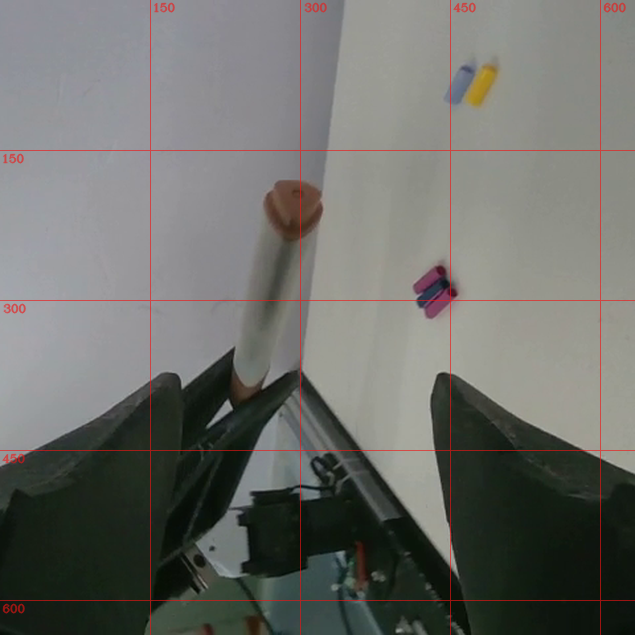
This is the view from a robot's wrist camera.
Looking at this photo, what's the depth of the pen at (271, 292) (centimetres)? Approx. 15.4 cm
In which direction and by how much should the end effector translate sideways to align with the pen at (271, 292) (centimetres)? Left: 1.0 cm
